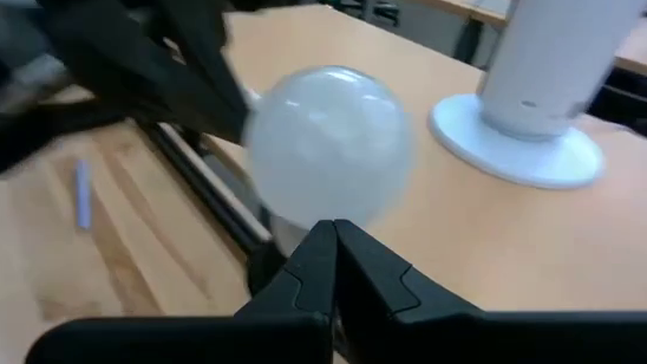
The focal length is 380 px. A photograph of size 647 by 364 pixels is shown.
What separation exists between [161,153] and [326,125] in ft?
1.643

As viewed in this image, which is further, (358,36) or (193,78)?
(358,36)

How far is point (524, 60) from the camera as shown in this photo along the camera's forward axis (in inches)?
23.11

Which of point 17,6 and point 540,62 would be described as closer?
point 17,6

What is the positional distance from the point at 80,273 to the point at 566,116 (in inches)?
27.69

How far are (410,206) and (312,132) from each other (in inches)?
17.22

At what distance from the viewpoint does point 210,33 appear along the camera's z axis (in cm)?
16.1

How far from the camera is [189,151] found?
556mm

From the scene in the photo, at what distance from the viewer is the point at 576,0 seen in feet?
1.689

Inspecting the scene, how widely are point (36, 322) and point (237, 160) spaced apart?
12.11 inches

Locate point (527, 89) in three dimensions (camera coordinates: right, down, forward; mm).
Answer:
(312, -143, 603)

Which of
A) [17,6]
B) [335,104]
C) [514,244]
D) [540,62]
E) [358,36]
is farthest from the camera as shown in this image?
[358,36]

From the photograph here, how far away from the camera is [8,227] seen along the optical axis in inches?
16.52

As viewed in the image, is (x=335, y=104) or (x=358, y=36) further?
(x=358, y=36)

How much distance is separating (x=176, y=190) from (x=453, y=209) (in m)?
0.377

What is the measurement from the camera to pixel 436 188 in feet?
1.902

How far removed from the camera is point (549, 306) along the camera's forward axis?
437mm

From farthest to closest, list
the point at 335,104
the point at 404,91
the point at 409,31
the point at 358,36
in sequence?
the point at 409,31, the point at 358,36, the point at 404,91, the point at 335,104

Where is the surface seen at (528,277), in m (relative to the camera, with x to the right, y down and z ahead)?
(0.240, 0.111, 0.467)

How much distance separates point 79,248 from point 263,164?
1.267 ft

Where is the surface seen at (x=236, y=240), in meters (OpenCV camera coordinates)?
(-0.101, 0.067, 0.446)

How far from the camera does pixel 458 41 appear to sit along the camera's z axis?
1.558 m

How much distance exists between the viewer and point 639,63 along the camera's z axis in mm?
1145
